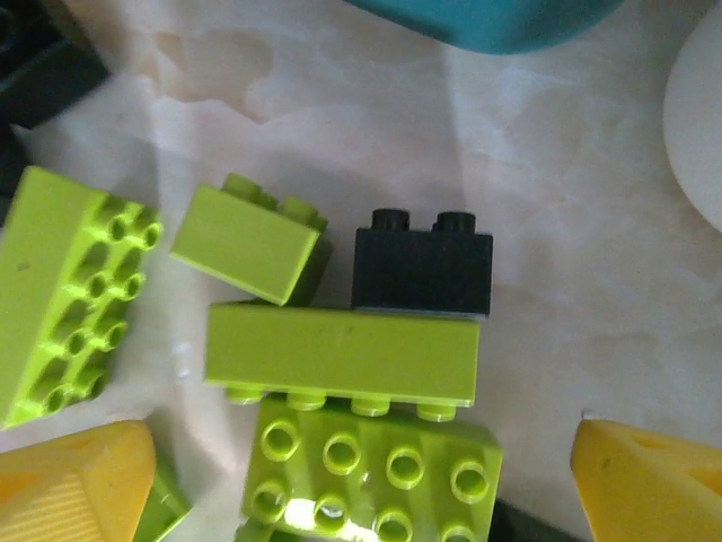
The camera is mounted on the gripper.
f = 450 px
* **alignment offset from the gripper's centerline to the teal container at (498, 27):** right by 3.4 cm, up by 8.0 cm
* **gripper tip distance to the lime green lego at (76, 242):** 8.5 cm
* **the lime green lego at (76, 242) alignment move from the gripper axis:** left by 7.1 cm, up by 3.3 cm
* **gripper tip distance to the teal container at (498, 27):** 10.5 cm
